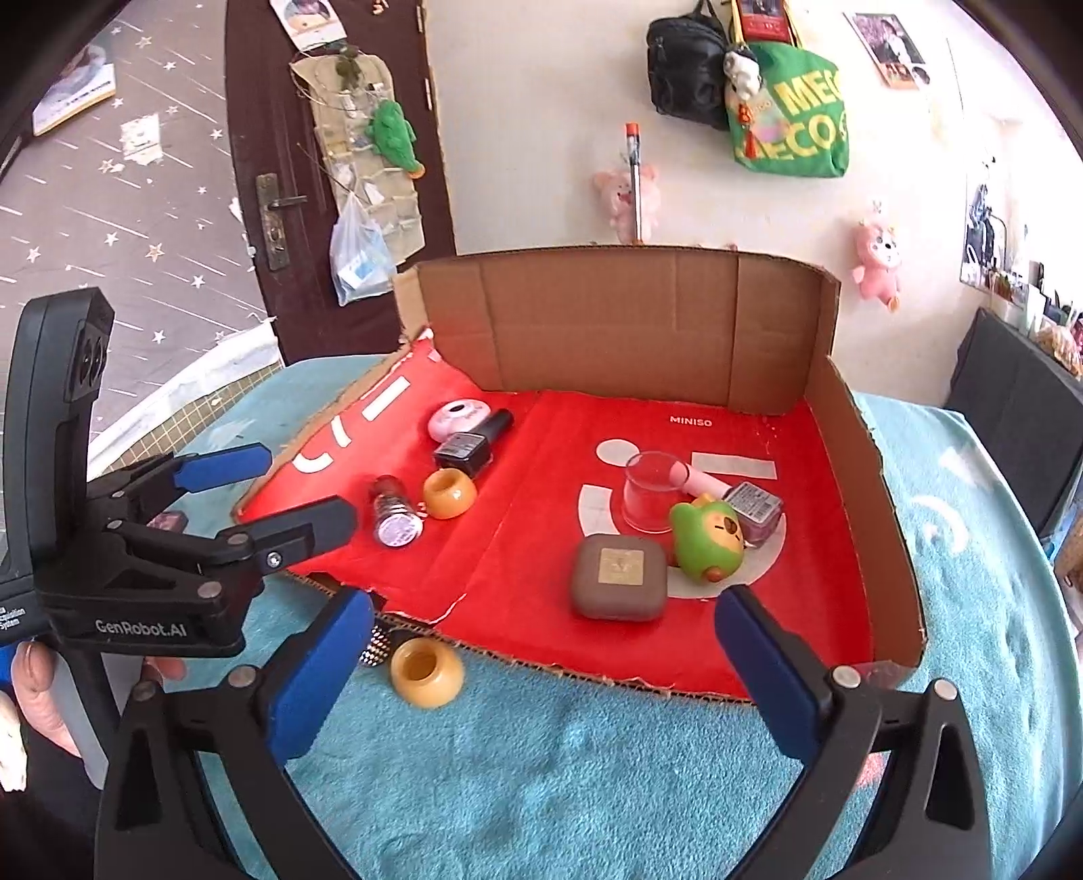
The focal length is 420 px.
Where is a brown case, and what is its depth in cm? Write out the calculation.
Position in the image: (618, 577)
Edges: (572, 576), (666, 580)
Apparent size = √((666 - 572)² + (580 - 576)²) = 94 px
Real size ≈ 4.7 cm
Distance = focal length × real size / apparent size = 420 × 4.7 / 94 = 21.0 cm
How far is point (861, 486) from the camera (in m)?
0.175
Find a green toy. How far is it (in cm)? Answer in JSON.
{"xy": [708, 545], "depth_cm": 19.2}
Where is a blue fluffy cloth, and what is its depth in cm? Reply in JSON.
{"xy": [610, 779], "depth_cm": 13.9}
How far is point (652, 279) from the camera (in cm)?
29.0
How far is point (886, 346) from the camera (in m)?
0.927
